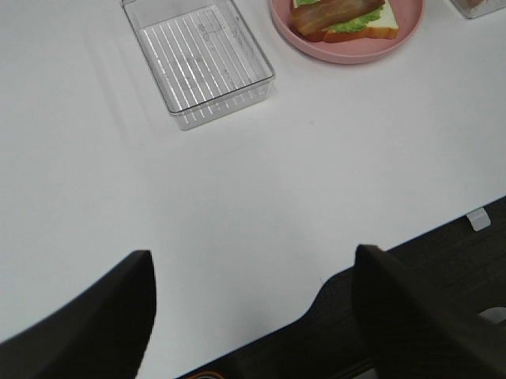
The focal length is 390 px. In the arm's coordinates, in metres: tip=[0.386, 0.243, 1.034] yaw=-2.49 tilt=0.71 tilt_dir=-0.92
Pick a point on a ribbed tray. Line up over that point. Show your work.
Ribbed tray: at (198, 59)
Going straight down, the gripper lands at: (242, 302)
Error right in the picture ≈ -0.064 m
Error up in the picture ≈ 0.307 m
Picture right, in the arm's axes = (cos(yaw), sin(yaw)) = (cos(-2.49), sin(-2.49)) = (-0.795, -0.606)
Picture up, in the arm's axes = (-sin(yaw), cos(yaw)) = (0.606, -0.795)
Move = error right × picture right + error up × picture up = -0.064 × (-0.795, -0.606) + 0.307 × (0.606, -0.795) = (0.237, -0.205) m
Goal = tip + move = (0.386, 0.243) + (0.237, -0.205) = (0.623, 0.038) m
Distance to move = √(0.237² + (-0.205)²) = 0.313 m
Lined up before the move (within 0.02 m)? 0.313 ≥ 0.02, so no
